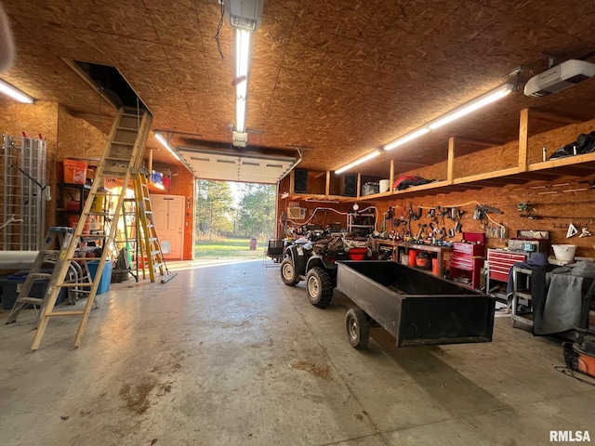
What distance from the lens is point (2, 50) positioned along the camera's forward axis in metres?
1.01

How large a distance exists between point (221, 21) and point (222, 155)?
11.8ft

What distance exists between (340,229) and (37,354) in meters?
7.28

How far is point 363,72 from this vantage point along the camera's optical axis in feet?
9.13

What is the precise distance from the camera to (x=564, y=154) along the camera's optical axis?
308 centimetres

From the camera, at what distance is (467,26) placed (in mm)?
2092

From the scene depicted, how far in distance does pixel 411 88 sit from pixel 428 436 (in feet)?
11.6

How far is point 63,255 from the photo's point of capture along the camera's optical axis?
289cm

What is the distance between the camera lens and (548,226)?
401cm

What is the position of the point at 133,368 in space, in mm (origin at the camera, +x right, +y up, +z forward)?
(-1466, -1300, 2123)

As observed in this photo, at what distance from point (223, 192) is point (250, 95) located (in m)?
12.3

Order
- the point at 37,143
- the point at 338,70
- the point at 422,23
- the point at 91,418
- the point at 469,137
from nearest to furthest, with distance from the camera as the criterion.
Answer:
1. the point at 91,418
2. the point at 422,23
3. the point at 338,70
4. the point at 37,143
5. the point at 469,137

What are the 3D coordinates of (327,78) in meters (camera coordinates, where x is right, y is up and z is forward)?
(0.37, 1.79, 2.94)

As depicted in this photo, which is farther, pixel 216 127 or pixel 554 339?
pixel 216 127

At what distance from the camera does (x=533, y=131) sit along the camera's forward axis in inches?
166

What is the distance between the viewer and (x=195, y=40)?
2.38 meters

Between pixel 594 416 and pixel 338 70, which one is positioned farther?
pixel 338 70

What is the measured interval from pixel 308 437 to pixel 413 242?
5807 millimetres

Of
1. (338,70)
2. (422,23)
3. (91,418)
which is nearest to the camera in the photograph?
(91,418)

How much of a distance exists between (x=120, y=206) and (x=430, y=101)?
14.8ft

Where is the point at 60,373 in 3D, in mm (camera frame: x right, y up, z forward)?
(-2005, -1280, 2014)

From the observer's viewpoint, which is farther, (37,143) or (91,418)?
(37,143)

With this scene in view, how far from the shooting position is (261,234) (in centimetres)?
1652
